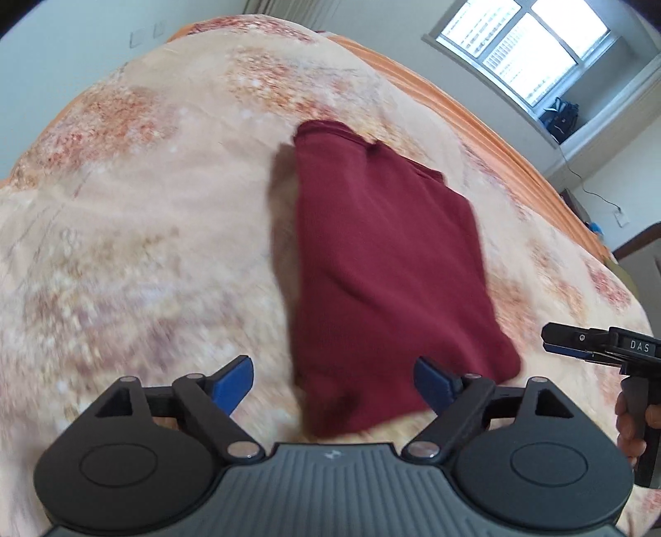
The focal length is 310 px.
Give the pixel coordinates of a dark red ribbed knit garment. (384, 264)
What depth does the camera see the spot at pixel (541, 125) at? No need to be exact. 2098 mm
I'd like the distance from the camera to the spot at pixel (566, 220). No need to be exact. 1179 mm
